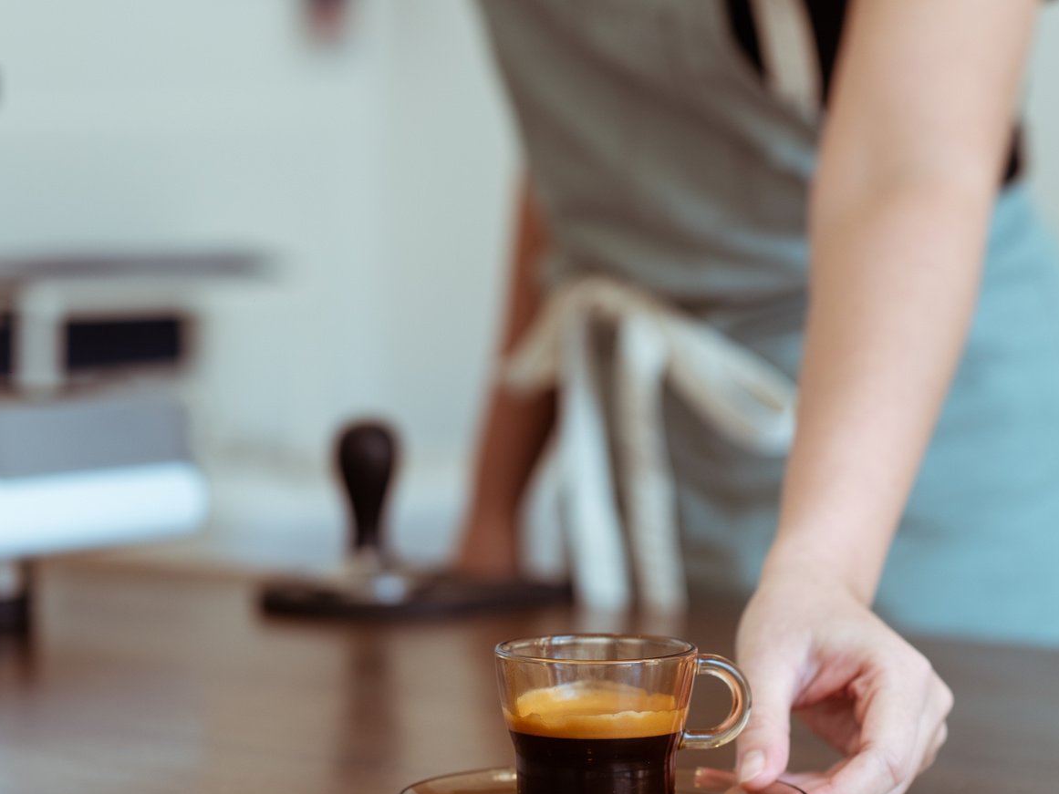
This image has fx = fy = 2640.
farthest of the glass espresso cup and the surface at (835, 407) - The surface at (835, 407).
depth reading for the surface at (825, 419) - 38 inches.
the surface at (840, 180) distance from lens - 42 inches.
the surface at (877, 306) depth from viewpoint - 39 inches.
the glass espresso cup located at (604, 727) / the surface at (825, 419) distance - 8 inches.
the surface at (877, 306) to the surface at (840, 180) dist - 4 inches.
